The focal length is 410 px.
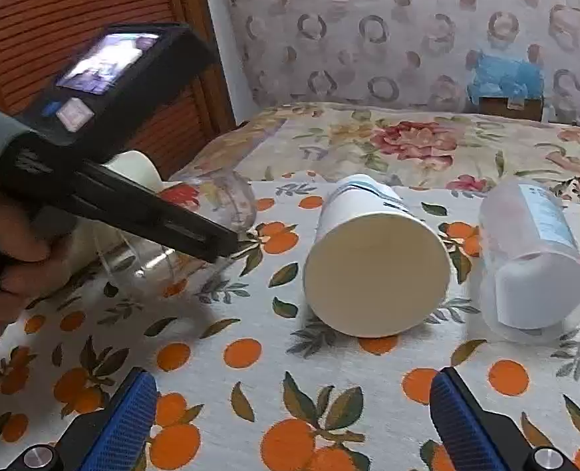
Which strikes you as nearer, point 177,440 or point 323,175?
point 177,440

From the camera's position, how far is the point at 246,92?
2.29m

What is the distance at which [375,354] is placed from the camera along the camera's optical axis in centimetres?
19.5

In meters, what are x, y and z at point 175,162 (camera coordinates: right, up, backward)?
(-0.353, 0.230, -1.229)

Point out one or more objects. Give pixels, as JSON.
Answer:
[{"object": "clear plastic cup", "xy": [535, 265]}]

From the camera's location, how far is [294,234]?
0.30 meters

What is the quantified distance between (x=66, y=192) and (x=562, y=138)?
4.271 feet

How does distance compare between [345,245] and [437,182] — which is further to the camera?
[437,182]

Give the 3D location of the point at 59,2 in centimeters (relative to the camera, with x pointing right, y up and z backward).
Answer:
(-55.6, 58.0, -76.3)

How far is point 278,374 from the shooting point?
0.20 m

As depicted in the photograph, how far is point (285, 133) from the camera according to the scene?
4.038 ft

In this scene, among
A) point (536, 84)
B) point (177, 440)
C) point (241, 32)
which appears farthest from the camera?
point (241, 32)

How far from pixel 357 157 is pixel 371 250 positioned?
92.6 cm

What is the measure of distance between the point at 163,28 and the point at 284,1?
206.0 cm

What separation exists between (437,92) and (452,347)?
6.454ft

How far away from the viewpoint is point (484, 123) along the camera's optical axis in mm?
1176

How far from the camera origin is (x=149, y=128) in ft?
3.66

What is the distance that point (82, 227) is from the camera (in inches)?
11.53
